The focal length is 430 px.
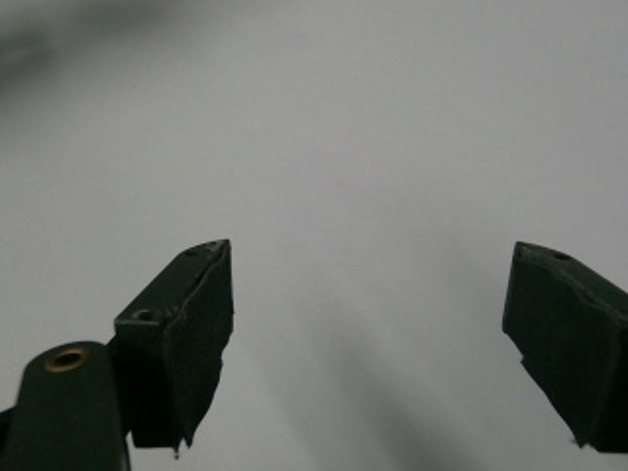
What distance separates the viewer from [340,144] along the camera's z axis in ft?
0.79

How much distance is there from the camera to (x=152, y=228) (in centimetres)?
22.8

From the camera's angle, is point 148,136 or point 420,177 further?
point 148,136

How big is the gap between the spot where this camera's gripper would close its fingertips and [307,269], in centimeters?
8.6

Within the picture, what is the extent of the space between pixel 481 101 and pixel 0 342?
10.81 inches

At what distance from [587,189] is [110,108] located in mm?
297

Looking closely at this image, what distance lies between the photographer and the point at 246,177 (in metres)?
0.24

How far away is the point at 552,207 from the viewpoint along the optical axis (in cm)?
19.1

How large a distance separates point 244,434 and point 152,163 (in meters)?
0.17

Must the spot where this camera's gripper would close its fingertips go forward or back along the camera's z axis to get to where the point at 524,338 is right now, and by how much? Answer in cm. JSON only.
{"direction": "back", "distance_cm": 2.0}

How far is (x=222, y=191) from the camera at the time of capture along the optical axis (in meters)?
0.23

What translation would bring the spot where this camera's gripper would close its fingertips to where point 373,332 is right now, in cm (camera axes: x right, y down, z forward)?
(1.2, 3.3, 6.1)

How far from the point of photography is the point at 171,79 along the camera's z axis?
309 millimetres

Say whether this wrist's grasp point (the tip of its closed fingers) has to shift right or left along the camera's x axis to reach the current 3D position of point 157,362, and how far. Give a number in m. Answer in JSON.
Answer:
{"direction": "left", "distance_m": 0.037}

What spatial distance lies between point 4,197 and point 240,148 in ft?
0.48

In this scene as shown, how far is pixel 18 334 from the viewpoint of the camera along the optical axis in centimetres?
20.1

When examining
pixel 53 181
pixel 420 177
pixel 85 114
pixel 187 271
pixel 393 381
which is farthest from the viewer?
pixel 85 114

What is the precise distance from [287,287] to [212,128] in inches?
5.05

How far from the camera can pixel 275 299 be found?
0.625ft

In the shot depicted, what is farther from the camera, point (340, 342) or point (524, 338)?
point (340, 342)

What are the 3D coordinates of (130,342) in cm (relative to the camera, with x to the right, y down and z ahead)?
(-2.9, 1.7, 6.8)

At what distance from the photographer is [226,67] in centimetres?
30.6

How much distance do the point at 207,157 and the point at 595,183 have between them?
20.4 cm

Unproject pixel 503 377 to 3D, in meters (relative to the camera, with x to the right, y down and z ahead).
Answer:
(0.070, 0.052, 0.154)

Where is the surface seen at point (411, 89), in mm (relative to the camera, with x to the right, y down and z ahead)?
(59, -89, 256)

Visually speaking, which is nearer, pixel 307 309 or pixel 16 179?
pixel 307 309

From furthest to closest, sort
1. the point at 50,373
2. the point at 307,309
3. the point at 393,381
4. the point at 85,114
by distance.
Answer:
1. the point at 85,114
2. the point at 307,309
3. the point at 393,381
4. the point at 50,373
